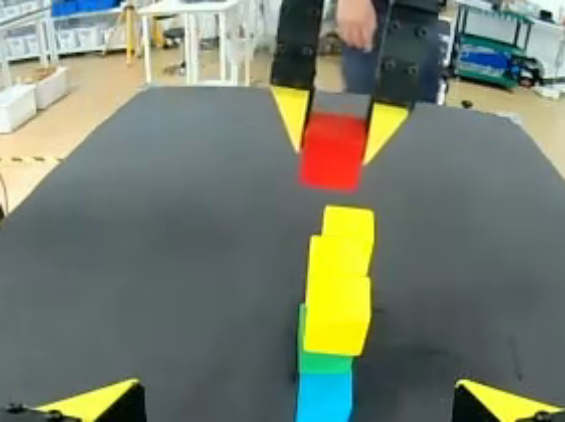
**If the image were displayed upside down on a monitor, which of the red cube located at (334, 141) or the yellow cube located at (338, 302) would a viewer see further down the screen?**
The red cube

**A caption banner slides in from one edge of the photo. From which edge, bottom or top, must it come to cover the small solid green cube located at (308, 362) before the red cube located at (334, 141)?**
Bottom

